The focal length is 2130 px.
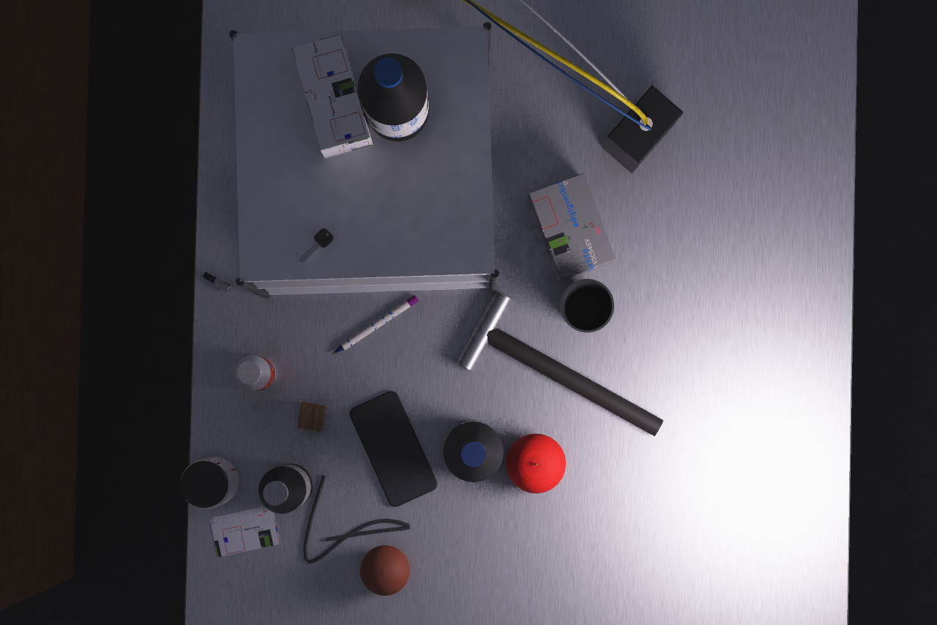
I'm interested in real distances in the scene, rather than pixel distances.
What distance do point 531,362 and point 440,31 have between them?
51.6 centimetres

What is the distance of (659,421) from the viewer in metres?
2.856

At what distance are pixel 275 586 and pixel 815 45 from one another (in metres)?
1.035

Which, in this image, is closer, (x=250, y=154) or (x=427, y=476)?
(x=250, y=154)

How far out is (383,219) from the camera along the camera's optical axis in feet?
8.369

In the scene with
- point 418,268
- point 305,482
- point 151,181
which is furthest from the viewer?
point 151,181

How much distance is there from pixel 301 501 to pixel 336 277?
346 mm

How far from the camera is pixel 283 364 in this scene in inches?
113.45

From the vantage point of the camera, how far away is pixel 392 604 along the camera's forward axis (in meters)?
2.869

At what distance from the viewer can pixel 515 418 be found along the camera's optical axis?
287.9 centimetres

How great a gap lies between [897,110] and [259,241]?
1.615 metres

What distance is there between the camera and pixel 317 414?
2839 mm

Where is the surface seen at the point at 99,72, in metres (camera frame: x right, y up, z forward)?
(-0.655, 0.426, 3.783)

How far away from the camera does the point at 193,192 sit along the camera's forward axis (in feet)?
12.382

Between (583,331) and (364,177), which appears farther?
(583,331)

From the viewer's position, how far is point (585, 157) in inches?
113.90

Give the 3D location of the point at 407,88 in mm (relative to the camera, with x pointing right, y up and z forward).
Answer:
(-67, 244, 2328)

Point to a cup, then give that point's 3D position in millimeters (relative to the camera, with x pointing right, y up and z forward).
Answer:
(587,305), at (161, 9, 2881)
